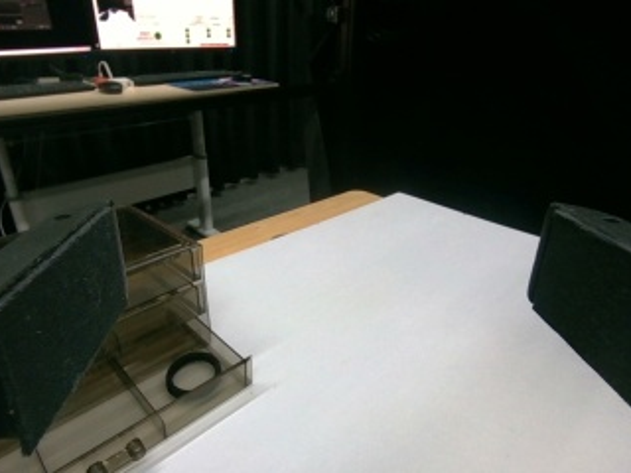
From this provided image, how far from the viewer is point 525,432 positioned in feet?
1.025

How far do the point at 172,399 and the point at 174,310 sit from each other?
0.068m

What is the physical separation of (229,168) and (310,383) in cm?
217.9

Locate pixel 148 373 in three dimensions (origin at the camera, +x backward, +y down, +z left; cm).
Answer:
(-34.1, 11.2, 13.6)

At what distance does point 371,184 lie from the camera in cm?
129.2

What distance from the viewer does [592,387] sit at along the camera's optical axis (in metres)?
0.357

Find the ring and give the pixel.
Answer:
(194, 373)

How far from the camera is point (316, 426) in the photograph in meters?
0.308

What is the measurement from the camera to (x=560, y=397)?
1.131ft

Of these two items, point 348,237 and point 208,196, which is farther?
point 208,196

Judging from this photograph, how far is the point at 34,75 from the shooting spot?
55.77 inches

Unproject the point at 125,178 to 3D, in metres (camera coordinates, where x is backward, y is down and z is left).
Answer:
(-1.624, -0.227, 0.742)

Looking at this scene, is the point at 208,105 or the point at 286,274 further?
the point at 208,105

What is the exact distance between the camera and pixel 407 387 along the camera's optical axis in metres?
0.347

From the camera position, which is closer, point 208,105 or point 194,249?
point 194,249

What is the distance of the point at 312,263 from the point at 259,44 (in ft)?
6.665

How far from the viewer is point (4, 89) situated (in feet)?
3.956

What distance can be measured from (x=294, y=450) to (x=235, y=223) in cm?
178.1
